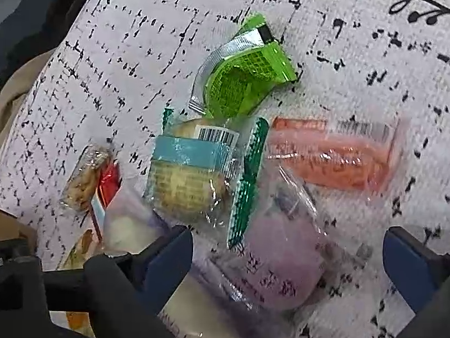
Prompt: Is it wrong to say that the orange packet at x=336, y=156 sits right of the blue-banded cookie from the camera's point of view?
Response: no

Prompt: To push the purple snack packet at x=280, y=262 toward the blue-banded cookie, should I put my hand on the left or right side of the purple snack packet at x=280, y=262, as seen from the camera?
Response: right

Prompt: If y increases upward from the bottom of the image, is the y of the green packet at x=246, y=77 minus the y of the blue-banded cookie positive or negative?
Response: positive

